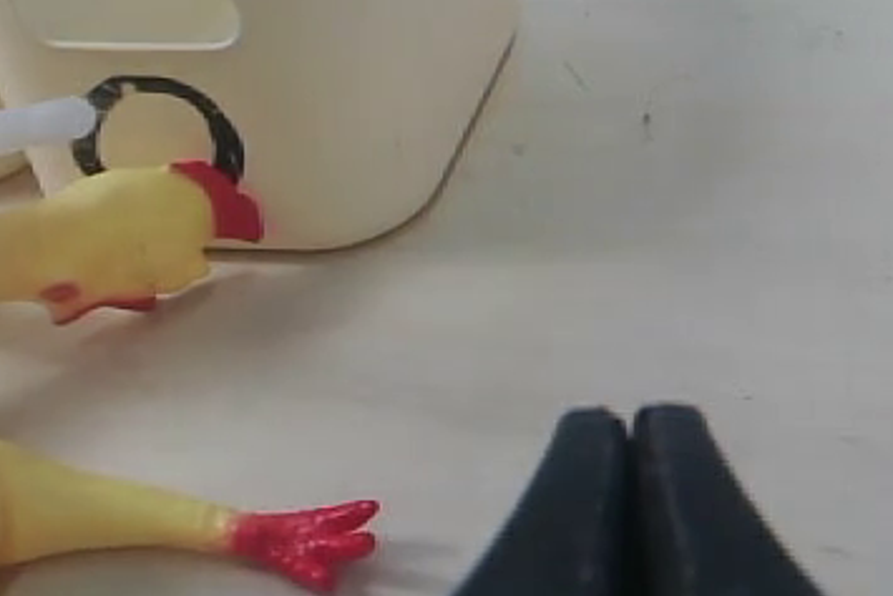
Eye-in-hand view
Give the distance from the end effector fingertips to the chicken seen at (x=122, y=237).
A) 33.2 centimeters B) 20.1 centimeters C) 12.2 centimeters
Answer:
A
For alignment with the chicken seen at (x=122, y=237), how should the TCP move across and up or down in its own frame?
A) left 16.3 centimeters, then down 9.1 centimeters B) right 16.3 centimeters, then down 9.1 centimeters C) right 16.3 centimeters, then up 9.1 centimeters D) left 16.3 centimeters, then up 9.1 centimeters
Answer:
A
